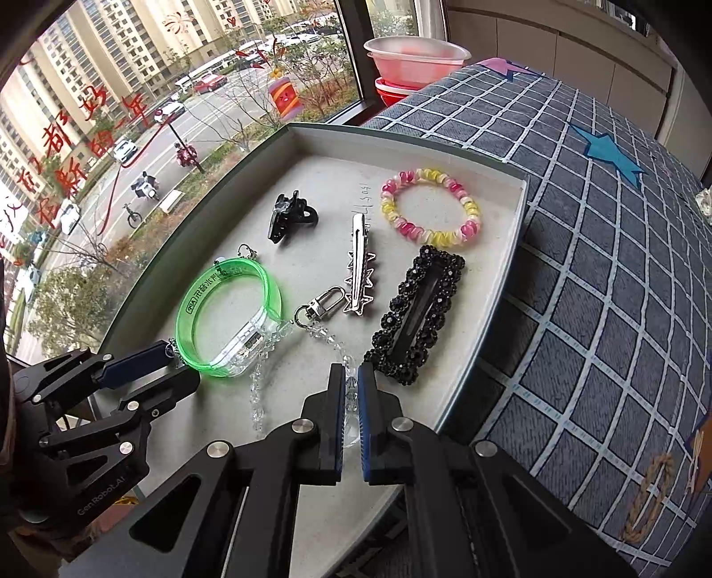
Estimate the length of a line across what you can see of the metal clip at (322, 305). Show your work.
Real size ~ 3.3 cm
Edge pixels: (294, 322), (345, 292)
Size in the image = sqrt((345 - 294)**2 + (322 - 292)**2) = 59 px
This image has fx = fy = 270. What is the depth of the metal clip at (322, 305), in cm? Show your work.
Distance from the camera = focal length * real size / size in the image = 270 * 3.3 / 59 = 15.1 cm
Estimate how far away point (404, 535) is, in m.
0.097
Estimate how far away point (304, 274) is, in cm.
16.6
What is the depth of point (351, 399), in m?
0.129
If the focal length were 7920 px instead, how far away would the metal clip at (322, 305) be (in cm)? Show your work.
Distance from the camera = focal length * real size / size in the image = 7920 * 3.3 / 59 = 443.0 cm
